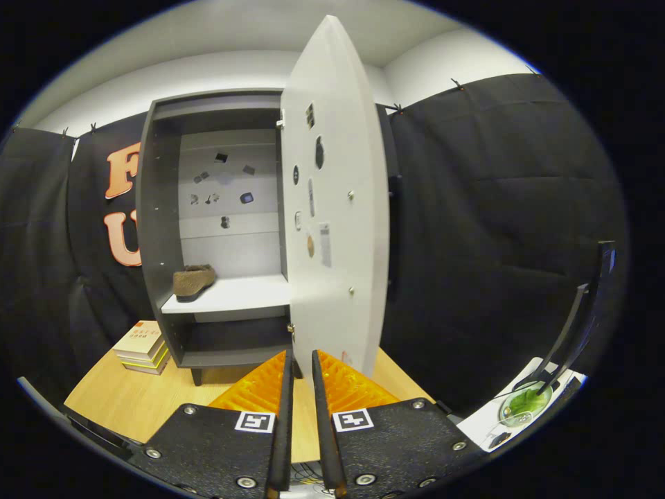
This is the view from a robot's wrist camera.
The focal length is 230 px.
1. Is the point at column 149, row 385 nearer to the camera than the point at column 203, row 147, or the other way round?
point at column 149, row 385
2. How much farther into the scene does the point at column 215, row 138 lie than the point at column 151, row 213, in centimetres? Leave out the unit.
23.6
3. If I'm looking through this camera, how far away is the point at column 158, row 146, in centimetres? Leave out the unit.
38.5
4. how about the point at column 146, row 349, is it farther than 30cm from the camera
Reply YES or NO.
YES
